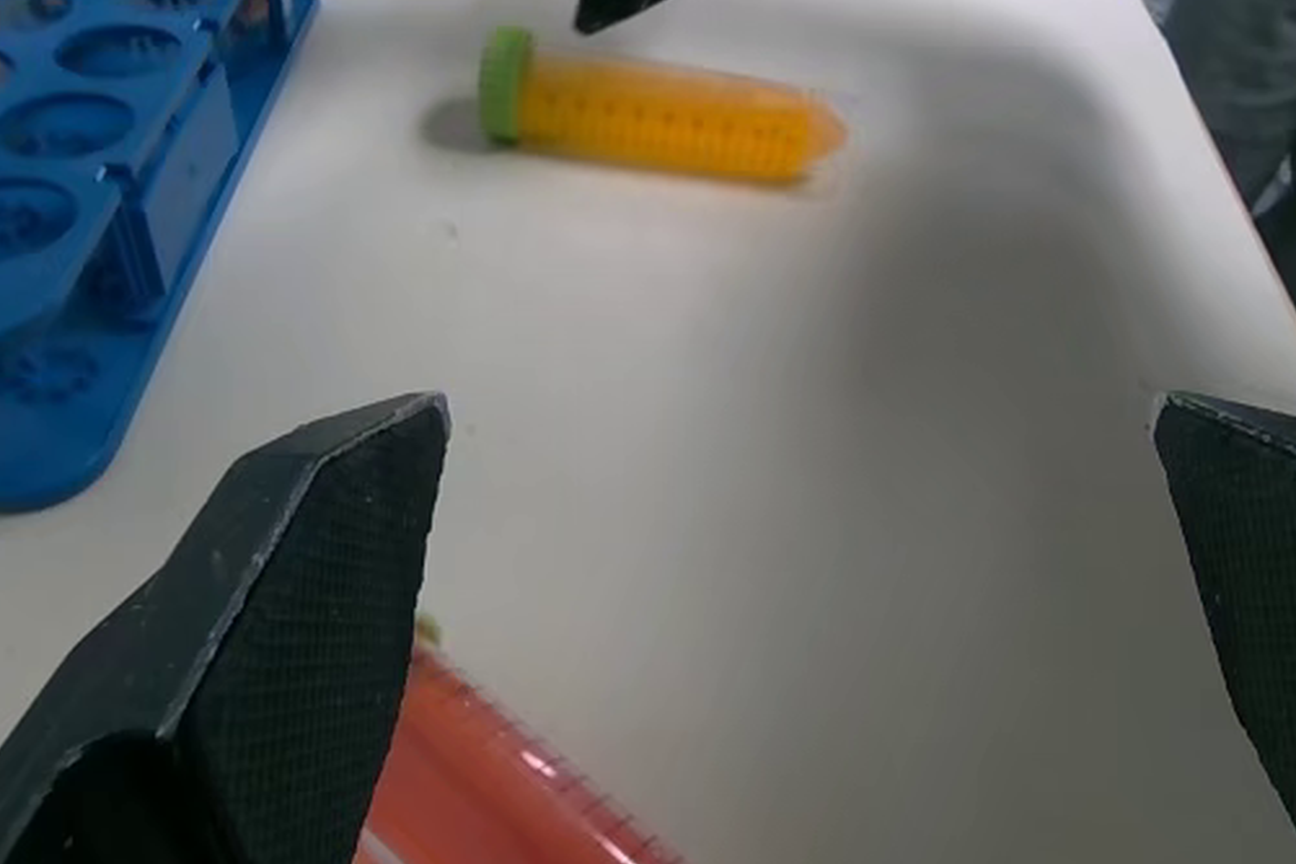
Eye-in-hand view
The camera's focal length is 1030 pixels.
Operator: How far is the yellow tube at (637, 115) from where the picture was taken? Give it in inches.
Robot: The depth is 12.6 inches.
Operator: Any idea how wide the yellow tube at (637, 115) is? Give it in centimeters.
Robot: roughly 3.2 centimeters
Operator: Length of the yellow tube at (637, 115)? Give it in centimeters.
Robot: It measures roughly 11.0 centimeters.
